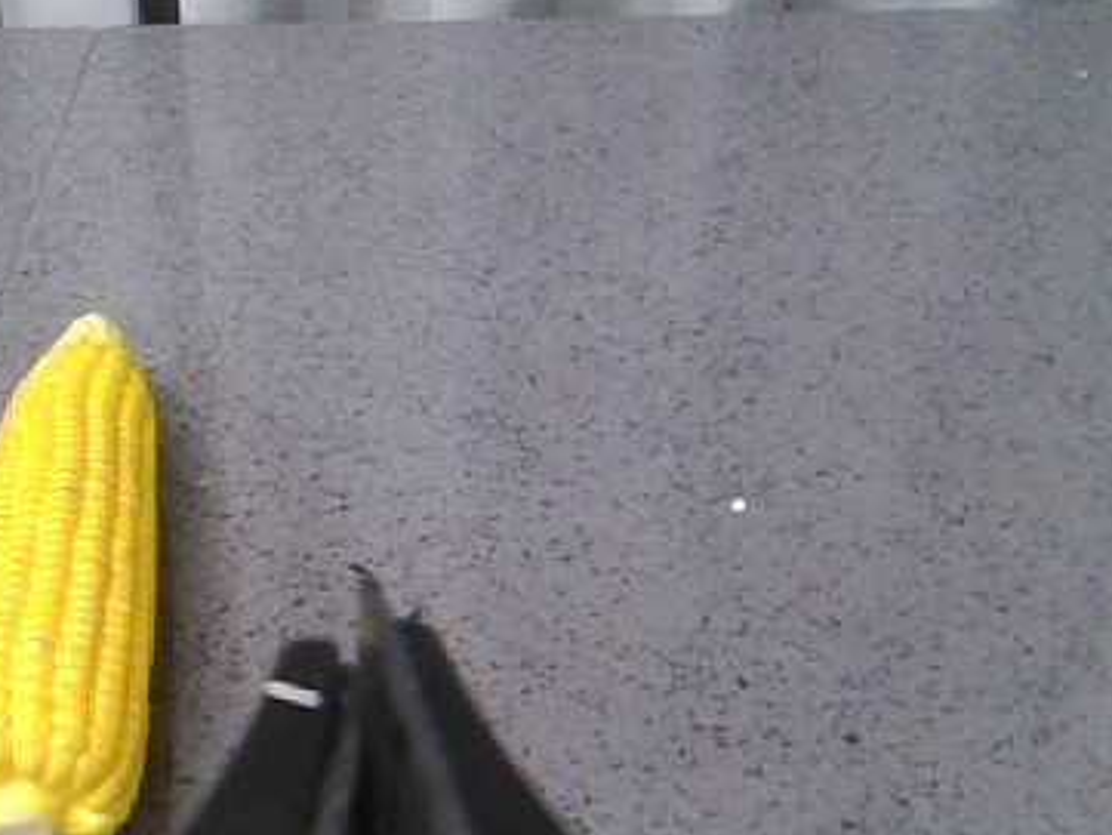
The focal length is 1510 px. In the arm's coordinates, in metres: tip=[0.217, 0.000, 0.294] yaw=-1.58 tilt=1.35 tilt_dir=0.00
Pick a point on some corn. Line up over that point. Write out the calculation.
Corn: pixel (29, 710)
Spot straight below the gripper: below the image
Offset right in the image ~ -0.075 m
Offset up in the image ~ 0.130 m
Image right, in the arm's axes = (cos(yaw), sin(yaw)) = (cos(-1.58), sin(-1.58)) = (-0.009, -1.000)
Image up, in the arm's axes = (-sin(yaw), cos(yaw)) = (1.000, -0.009)
Move = offset right * image right + offset up * image up = -0.075 * (-0.009, -1.000) + 0.130 * (1.000, -0.009) = (0.131, 0.074) m
Goal = tip + move = (0.217, 0.000) + (0.131, 0.074) = (0.348, 0.074) m
Length of the move = sqrt(0.131**2 + 0.074**2) = 0.150 m
Lined up before moving (within 0.02 m)? 0.150 >= 0.02, so no
